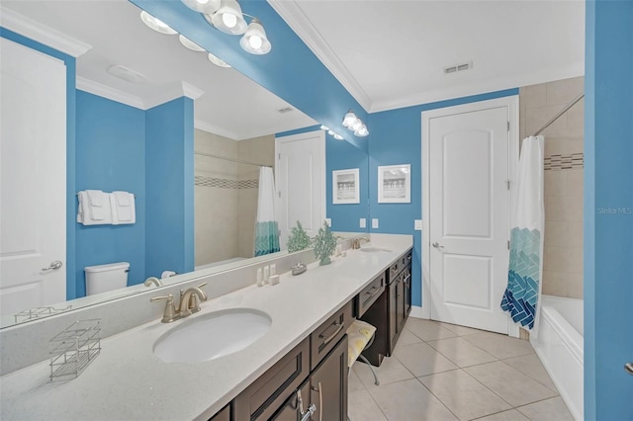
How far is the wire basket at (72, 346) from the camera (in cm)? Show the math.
Endpoints: (75, 321), (75, 377)
True size ~ 16.6 cm
Size in pixels = 377 - 321 = 56 px
Focal length ~ 260 px
Depth = focal length * true size / size in pixels = 260 * 16.6 / 56 = 77.1 cm
